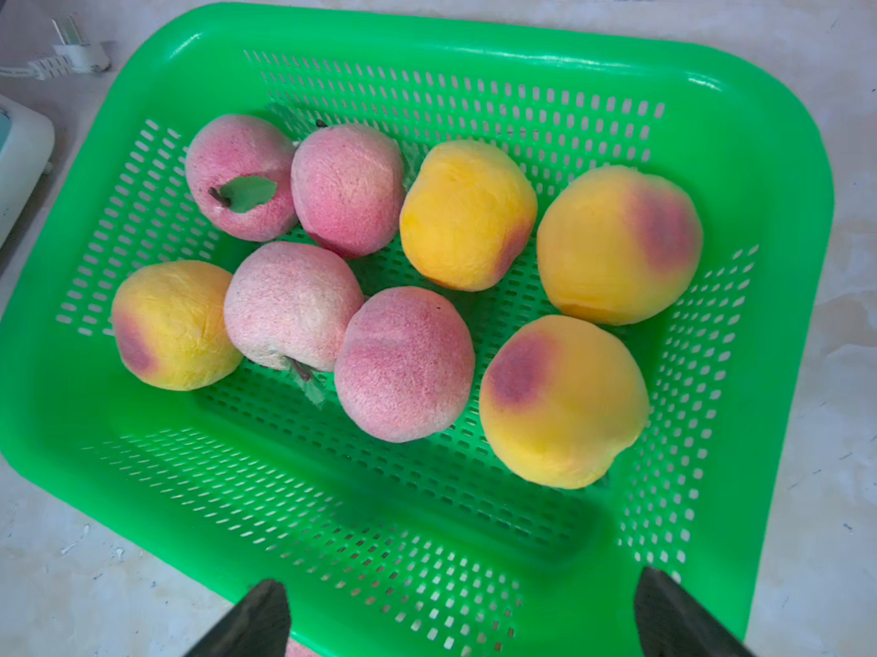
Ranking the objects by how close they appear to the image's bottom edge, closest first, does the yellow peach at (561,395) rank above the round fuzzy pink peach at (239,146)?
yes
After swapping the round fuzzy pink peach at (239,146) with the yellow peach at (561,395), is the yellow peach at (561,395) on the right or left side of the round fuzzy pink peach at (239,146), as seen by the camera?
left
From the camera's view, which of the two is not the rightmost: the round fuzzy pink peach at (239,146) or the yellow peach at (561,395)?
the round fuzzy pink peach
Trimming the picture strip by strip from its top, does the round fuzzy pink peach at (239,146) survive longer than the yellow peach at (561,395)?
no
